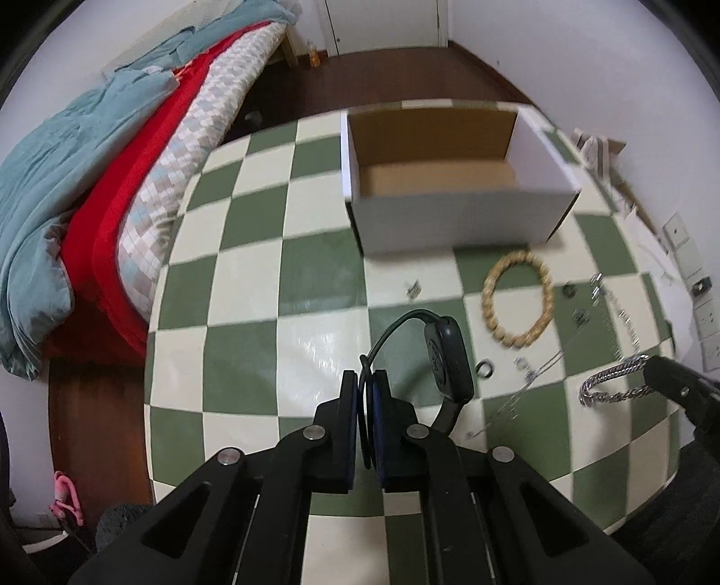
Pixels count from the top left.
> What's the depth of point (248, 269) in this frame, in centimetres? No need to be exact. Reply in plain English.
It's roughly 24 centimeters from the lens.
> depth of point (383, 79)
(in centimetres) No need to be exact. Reply in plain English.
Roughly 118 centimeters.
> Can you tell me whether point (433, 154) or point (460, 355) is closer to the camera? Reply in plain English.
Point (460, 355) is closer to the camera.
> How far back from the lens is point (440, 379), in centimetres? No need to be exact. Reply in plain English.
The depth is 12 centimeters.
> Is it the case that point (338, 195) is closer to the camera than point (474, 323)?
no
> Distance, point (474, 323) to point (440, 379), in centimetres? No need to be exact. Reply in plain English.
Estimated: 10 centimeters.
> In three-dimensional space, how far apart are point (460, 355) and point (383, 79), in centimetres? No need to be exact. Reply in plain English.
Estimated: 168 centimeters.
